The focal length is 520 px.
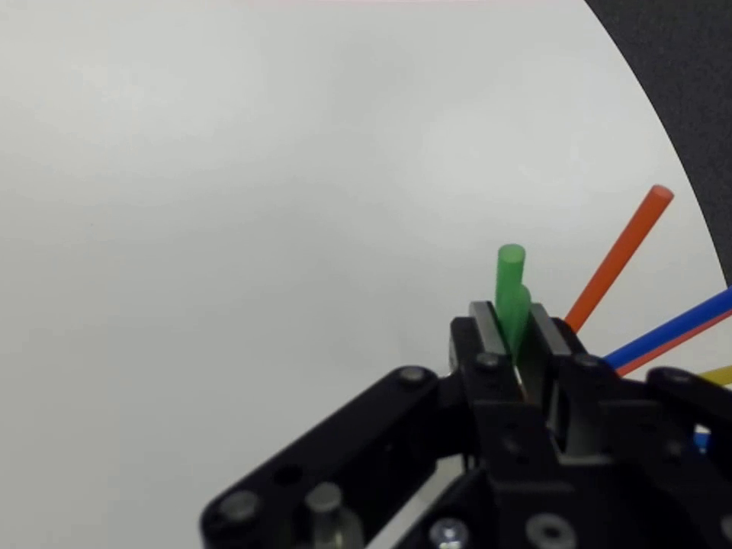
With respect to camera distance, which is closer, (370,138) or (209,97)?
(209,97)

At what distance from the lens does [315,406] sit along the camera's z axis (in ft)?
1.108

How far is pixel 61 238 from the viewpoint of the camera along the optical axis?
1.043ft

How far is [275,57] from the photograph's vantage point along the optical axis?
1.308 ft

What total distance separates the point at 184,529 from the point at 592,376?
263 mm

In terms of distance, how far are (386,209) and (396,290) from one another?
0.064 metres

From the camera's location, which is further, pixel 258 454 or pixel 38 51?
pixel 38 51

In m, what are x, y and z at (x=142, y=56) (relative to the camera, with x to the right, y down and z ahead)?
(-0.150, -0.148, 0.365)

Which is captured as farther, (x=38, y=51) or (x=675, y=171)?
(x=675, y=171)

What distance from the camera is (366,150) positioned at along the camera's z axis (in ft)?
1.322

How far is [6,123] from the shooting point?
0.326 m

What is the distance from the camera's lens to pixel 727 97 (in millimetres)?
1847

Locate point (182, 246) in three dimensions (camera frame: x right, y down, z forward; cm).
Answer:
(-11.5, -1.8, 33.9)

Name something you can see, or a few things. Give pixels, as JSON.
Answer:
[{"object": "straws", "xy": [510, 275]}]

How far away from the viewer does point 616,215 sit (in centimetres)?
47.3

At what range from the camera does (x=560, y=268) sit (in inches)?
17.12

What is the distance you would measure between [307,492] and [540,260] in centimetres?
38.1

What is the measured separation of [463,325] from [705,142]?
201.7cm
